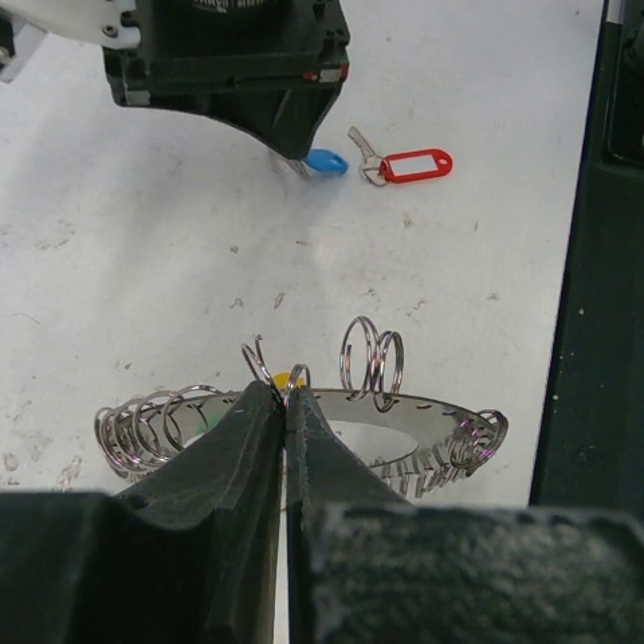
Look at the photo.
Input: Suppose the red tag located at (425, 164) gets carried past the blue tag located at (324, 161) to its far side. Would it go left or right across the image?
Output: left
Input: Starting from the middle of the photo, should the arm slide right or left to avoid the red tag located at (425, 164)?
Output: left
